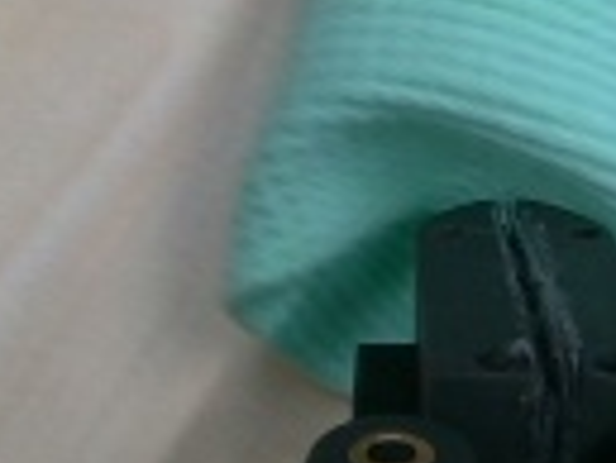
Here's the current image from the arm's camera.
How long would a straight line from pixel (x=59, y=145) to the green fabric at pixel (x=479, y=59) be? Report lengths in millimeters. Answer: 57 millimeters
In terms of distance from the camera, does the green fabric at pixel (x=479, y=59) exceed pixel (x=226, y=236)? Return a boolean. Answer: false
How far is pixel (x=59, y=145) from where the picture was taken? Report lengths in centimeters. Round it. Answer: 13 centimeters
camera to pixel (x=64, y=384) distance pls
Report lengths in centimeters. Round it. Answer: 12 centimeters
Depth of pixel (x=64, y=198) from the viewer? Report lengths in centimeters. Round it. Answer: 13 centimeters
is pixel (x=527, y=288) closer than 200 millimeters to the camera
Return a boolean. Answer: true
